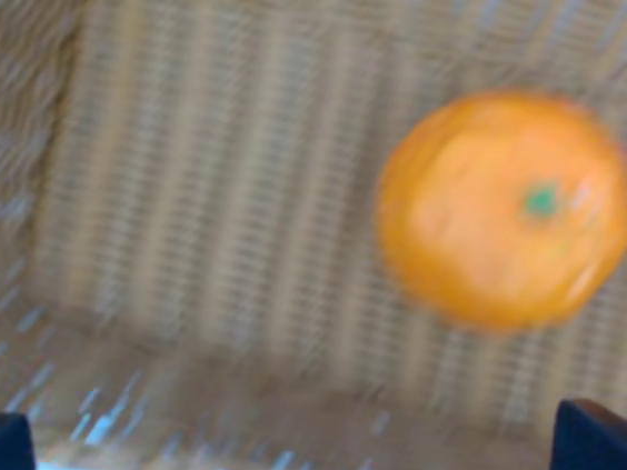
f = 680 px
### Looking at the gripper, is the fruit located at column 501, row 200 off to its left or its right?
Should be right.

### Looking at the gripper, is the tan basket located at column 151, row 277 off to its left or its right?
Should be left.

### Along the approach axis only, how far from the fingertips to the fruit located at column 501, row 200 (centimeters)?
About 10.4 cm.

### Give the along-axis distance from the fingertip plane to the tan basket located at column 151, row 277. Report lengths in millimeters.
Approximately 141 mm.

